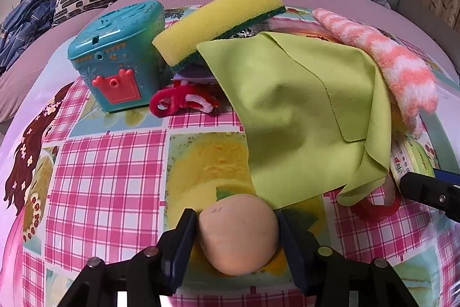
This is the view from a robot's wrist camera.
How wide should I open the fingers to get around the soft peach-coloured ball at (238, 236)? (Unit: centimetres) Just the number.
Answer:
5
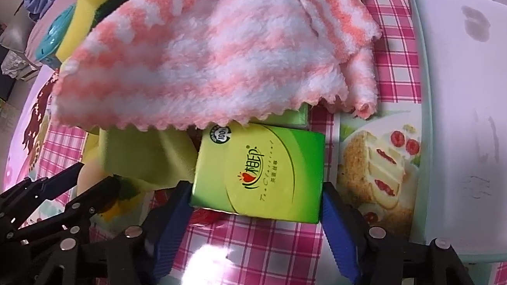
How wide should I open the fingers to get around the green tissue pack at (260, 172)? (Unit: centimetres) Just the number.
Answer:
6
